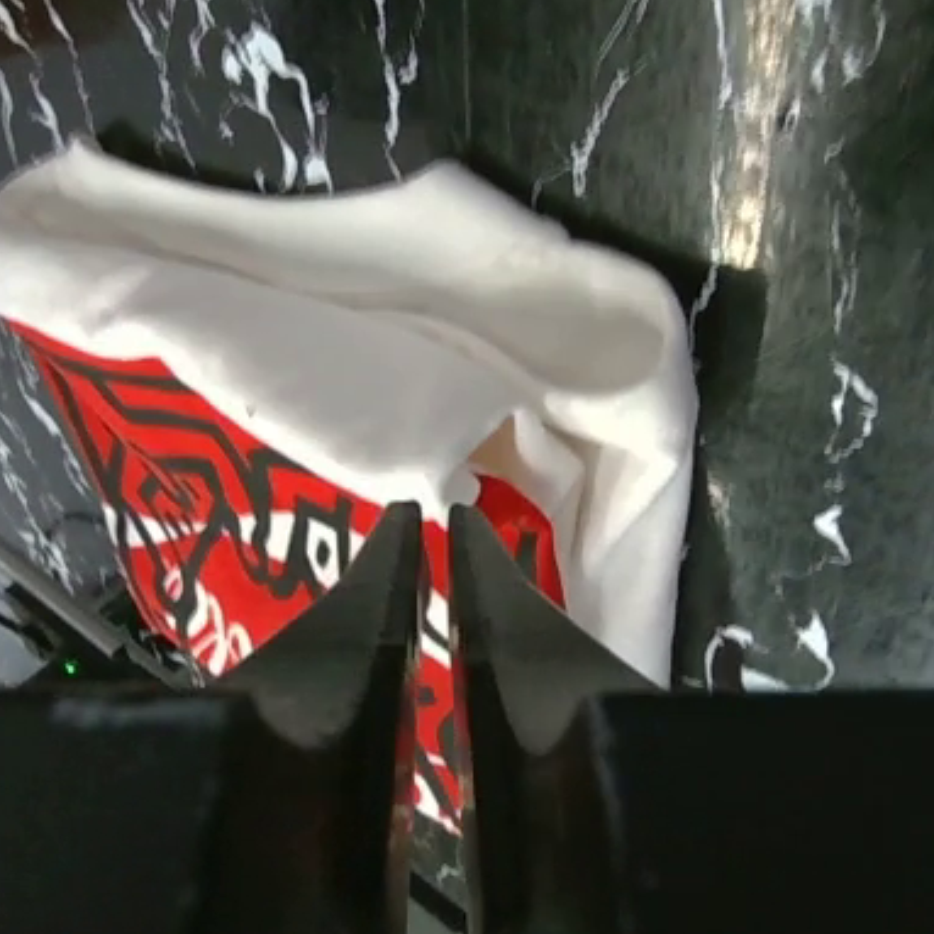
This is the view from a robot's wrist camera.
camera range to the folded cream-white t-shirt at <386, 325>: 21.8 cm
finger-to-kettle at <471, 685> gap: Not in frame
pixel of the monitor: Monitor not visible
